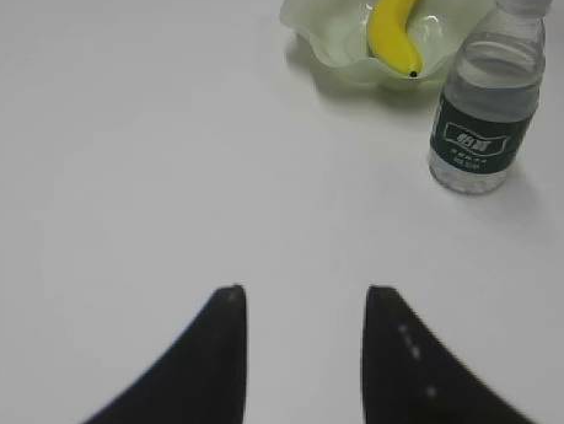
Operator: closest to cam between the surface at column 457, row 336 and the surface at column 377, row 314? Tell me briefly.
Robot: The surface at column 377, row 314 sits closer.
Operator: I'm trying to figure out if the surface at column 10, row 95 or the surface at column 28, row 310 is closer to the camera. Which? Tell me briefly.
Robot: Going with the surface at column 28, row 310.
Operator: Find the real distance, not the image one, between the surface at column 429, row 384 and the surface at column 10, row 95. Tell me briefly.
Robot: Around 0.543 metres.
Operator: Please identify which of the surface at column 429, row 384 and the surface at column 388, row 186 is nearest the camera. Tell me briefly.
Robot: The surface at column 429, row 384 is closest.
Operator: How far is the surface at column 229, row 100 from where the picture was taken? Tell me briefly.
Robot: The surface at column 229, row 100 sits about 0.537 metres away.
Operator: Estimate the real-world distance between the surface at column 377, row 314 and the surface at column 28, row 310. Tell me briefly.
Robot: My estimate is 0.354 metres.
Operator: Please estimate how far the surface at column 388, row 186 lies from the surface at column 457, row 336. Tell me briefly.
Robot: approx 0.130 metres
